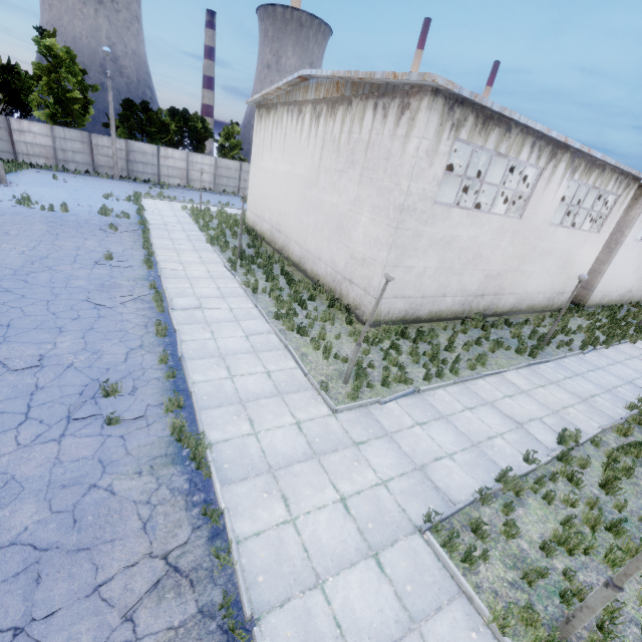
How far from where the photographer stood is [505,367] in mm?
12016

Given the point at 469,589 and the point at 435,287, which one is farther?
the point at 435,287

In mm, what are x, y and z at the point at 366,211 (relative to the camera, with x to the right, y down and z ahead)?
(1745, -4200, 12273)

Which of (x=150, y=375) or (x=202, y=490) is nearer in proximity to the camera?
(x=202, y=490)

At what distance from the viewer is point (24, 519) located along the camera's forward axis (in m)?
4.69

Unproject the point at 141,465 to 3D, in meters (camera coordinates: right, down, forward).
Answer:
(-3.22, 2.60, 5.77)

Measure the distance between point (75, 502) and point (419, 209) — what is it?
38.1 ft

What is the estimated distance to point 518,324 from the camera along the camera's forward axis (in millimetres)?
15594

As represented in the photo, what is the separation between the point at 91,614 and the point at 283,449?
3538 mm

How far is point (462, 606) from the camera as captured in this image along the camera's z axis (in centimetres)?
479

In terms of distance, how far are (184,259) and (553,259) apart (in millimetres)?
19086

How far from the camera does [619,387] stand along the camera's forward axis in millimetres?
12383

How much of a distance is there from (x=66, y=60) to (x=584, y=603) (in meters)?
45.3

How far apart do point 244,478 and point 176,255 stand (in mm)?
13097

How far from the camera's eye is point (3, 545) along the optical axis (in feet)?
14.3

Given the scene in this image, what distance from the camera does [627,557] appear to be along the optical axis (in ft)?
18.5

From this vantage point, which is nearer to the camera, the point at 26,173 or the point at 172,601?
the point at 172,601

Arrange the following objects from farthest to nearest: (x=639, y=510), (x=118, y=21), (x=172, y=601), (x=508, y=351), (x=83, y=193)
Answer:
(x=118, y=21) → (x=83, y=193) → (x=508, y=351) → (x=639, y=510) → (x=172, y=601)

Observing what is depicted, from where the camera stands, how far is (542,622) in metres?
4.80

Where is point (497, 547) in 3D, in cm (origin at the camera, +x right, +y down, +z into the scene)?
(313, 402, 571)

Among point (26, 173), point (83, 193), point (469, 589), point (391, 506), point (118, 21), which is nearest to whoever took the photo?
point (469, 589)

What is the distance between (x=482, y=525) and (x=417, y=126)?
10.5 meters

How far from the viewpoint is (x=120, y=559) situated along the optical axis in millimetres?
4473
